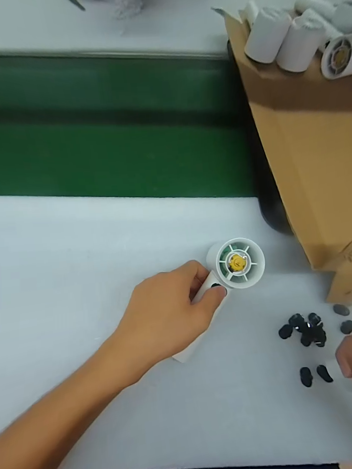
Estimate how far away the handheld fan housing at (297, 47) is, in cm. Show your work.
Endpoints: (312, 18), (289, 72)
True span ≈ 9.7 cm
Span in the image = √((312 - 289)² + (72 - 18)²) = 59 px
Focal length ≈ 220 px
Depth = focal length · true span / span in the image = 220 · 9.7 / 59 = 36.2 cm
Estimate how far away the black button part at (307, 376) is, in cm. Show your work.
Endpoints: (304, 367), (308, 387)
True span ≈ 2.5 cm
Span in the image = √((308 - 304)² + (387 - 367)²) = 20 px
Depth = focal length · true span / span in the image = 220 · 2.5 / 20 = 27.5 cm
